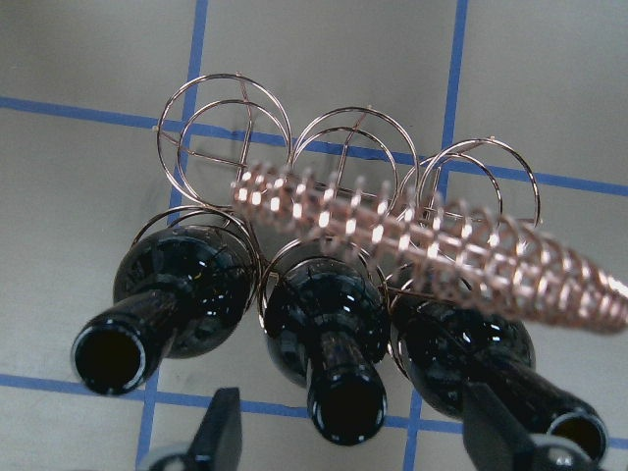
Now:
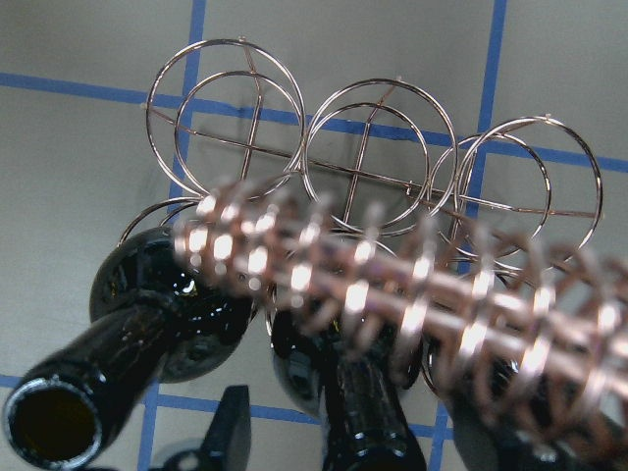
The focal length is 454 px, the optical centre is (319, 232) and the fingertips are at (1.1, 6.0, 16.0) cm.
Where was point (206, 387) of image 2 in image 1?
[201, 384]
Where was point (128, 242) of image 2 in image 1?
[141, 243]
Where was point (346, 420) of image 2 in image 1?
[324, 361]
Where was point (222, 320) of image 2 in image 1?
[223, 305]
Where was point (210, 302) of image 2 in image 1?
[214, 289]
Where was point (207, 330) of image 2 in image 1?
[212, 311]
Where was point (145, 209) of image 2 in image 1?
[152, 218]
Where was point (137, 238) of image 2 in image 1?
[149, 239]
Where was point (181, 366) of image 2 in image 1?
[187, 343]
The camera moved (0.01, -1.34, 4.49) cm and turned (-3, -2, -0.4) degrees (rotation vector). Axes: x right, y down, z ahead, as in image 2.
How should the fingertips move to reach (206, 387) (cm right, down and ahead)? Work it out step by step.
Match in image 1: (201, 384)
Lens distortion: small
Without the rotation = (201, 384) rotated by (3, 2, 0.4) degrees = (219, 356)
Parallax in y = 356 - 387 = -31 px
Pixels from centre = 356 - 232 = 124 px
Depth = (focal length × move down - pixels from centre × move ahead) / parallax = (454 × (-1.34) - 124 × 4.49) / (-31) = (-608.36 - 556.76) / (-31) = -1165.12 / (-31) = 37.6 cm
Right of the camera = (x - centre x) × depth / focal length = (206 - 319) × 37.6 / 454 = -9.4 cm
Down from the camera = (y - centre y) × depth / focal length = (387 - 232) × 37.6 / 454 = 12.8 cm
Offset = (right, down, depth) - fingertips = (-9.4, 12.8, 37.6) - (1.1, 6.0, 16.0) = (-10.5, 6.8, 21.6) cm
Would the fingertips close on that exact spot? no
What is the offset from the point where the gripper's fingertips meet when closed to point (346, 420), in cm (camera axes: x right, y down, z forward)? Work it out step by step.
Match in image 1: (324, 361)
Lens distortion: small
Without the rotation = (324, 361) rotated by (3, 2, 0.4) degrees = (339, 336)
Parallax in y = 336 - 420 = -84 px
Pixels from centre = 336 - 232 = 104 px
Depth = (focal length × move down - pixels from centre × move ahead) / parallax = (454 × (-1.34) - 104 × 4.49) / (-84) = (-608.36 - 466.96) / (-84) = -1075.32 / (-84) = 12.8 cm
Right of the camera = (x - centre x) × depth / focal length = (346 - 319) × 12.8 / 454 = 0.8 cm
Down from the camera = (y - centre y) × depth / focal length = (420 - 232) × 12.8 / 454 = 5.3 cm
Offset = (right, down, depth) - fingertips = (0.8, 5.3, 12.8) - (1.1, 6.0, 16.0) = (-0.3, -0.7, -3.2) cm
Would the fingertips close on that exact spot? maybe
